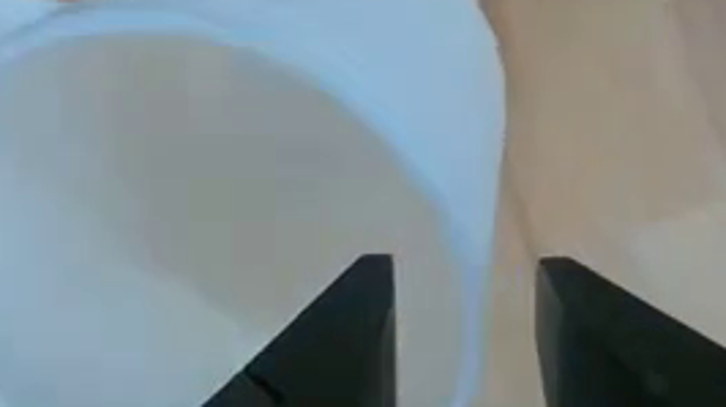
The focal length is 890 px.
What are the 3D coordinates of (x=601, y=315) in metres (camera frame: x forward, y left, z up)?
(0.089, -0.024, -0.011)

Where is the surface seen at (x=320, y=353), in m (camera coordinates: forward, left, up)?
(0.079, 0.004, -0.013)

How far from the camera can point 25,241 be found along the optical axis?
0.146 metres

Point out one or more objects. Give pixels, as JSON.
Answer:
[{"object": "white mug", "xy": [219, 173]}]

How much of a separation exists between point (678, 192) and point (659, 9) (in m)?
0.043

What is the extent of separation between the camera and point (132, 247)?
160 millimetres

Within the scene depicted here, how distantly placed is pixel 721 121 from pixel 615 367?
0.122 meters

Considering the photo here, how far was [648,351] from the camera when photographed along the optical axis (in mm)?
80

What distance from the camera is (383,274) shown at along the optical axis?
0.100 m

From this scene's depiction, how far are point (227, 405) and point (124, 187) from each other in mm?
97

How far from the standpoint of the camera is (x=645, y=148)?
0.636 ft

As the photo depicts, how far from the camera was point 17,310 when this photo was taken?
14.5cm

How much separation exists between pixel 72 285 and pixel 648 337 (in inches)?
3.99

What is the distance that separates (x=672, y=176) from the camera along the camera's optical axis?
195 mm

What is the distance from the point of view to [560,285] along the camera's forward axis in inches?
3.87
